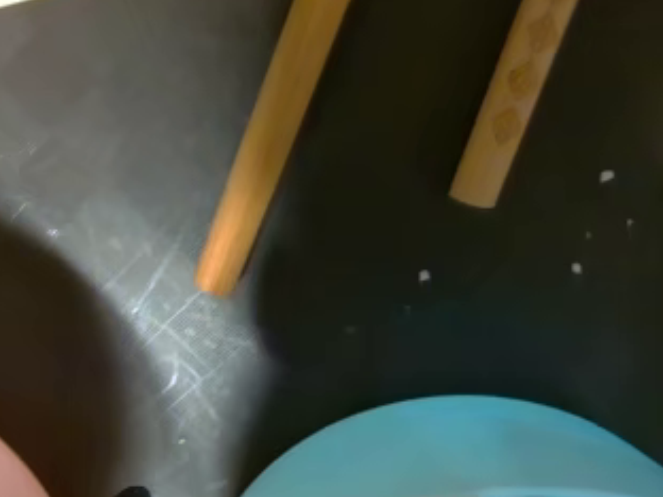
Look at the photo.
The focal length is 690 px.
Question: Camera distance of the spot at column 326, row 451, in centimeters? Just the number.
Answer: 11.5

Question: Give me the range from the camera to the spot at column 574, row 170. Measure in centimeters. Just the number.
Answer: 11.8

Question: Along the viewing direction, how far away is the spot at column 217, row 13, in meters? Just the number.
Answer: 0.111

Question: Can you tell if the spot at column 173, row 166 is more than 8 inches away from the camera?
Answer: no

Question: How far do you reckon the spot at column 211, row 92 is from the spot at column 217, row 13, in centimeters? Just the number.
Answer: 1.2

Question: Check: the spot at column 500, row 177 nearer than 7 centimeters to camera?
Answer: no

